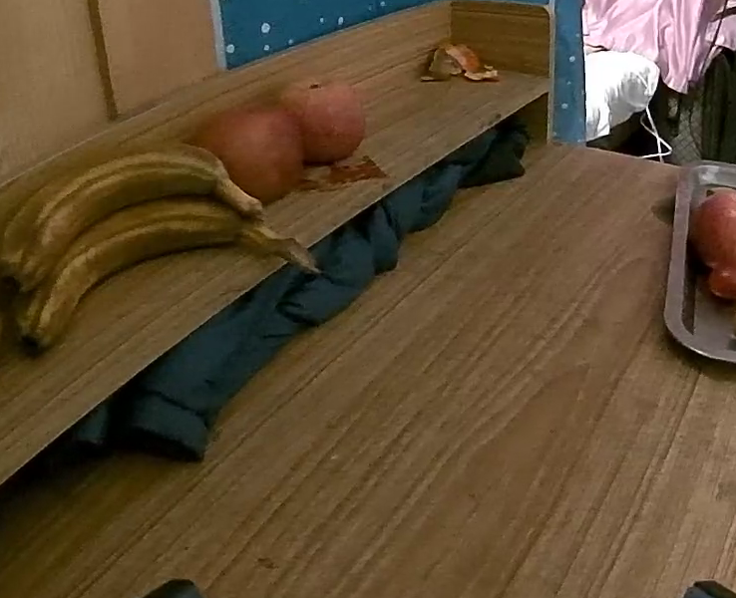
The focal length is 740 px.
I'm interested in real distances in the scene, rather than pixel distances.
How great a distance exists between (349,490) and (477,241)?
0.256 metres

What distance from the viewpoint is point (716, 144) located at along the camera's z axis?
2.249m

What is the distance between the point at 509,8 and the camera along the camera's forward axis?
2.155 ft

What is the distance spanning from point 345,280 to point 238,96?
150 millimetres

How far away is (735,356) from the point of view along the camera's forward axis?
385mm

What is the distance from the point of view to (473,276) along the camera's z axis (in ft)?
1.643

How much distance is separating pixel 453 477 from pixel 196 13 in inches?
13.33

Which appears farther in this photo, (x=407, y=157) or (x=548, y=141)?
(x=548, y=141)

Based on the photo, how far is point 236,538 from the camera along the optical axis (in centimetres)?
32.5

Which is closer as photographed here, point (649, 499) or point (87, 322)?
point (649, 499)

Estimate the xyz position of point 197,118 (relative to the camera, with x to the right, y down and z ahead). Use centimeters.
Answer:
(-11.1, -11.9, 46.4)

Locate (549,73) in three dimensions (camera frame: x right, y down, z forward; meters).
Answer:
(0.166, -0.219, 0.668)

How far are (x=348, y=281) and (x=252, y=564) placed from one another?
0.694ft

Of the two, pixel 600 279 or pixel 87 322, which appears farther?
pixel 600 279

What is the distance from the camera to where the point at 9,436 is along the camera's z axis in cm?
29.5

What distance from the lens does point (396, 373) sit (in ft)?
1.374

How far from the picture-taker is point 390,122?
57.7 cm

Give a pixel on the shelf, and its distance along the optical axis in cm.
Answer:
(198, 317), 37.4 cm
